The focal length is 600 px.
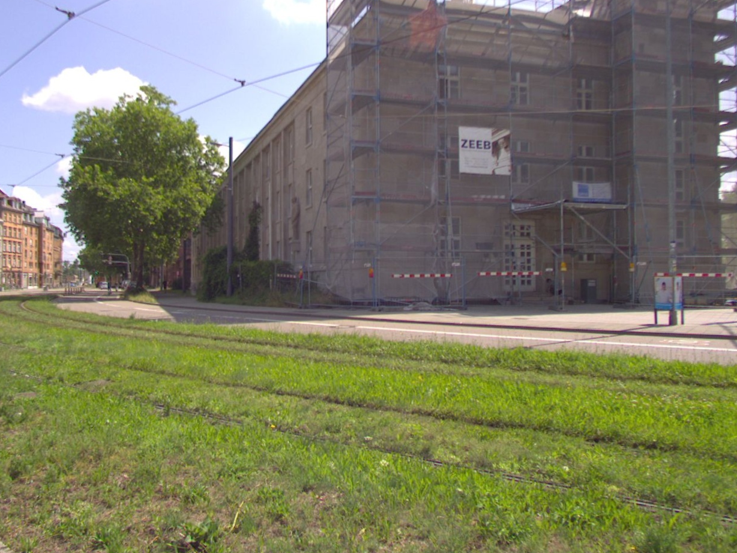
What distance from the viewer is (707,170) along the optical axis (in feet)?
101

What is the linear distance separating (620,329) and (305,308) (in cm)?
1253

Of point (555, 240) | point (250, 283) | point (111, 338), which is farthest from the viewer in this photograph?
point (250, 283)

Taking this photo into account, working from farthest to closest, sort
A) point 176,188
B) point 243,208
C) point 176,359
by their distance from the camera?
1. point 243,208
2. point 176,188
3. point 176,359

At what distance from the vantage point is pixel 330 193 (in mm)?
25850

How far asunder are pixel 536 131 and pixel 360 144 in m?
9.56

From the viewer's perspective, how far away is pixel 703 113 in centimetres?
2860

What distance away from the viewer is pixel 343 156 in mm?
24217

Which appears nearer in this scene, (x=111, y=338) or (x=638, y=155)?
(x=111, y=338)

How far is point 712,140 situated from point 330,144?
1840 cm

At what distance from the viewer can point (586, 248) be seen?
91.2 ft

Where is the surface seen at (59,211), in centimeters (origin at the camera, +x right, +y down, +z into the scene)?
(-2543, -522, 4641)

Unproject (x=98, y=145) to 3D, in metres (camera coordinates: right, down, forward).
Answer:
(-20.71, -9.85, 43.57)

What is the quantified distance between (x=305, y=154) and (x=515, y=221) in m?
13.0

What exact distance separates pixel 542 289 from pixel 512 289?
1.40 metres

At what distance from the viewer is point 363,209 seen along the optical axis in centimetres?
2670

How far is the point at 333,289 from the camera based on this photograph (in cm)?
2516

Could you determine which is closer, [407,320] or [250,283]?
[407,320]

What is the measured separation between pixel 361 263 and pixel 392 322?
7.85 metres

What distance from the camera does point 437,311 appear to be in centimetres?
2343

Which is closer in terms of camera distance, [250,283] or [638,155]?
[638,155]

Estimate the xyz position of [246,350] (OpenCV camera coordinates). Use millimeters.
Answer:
(-2435, 1438, 11813)

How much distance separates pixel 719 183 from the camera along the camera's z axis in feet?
102
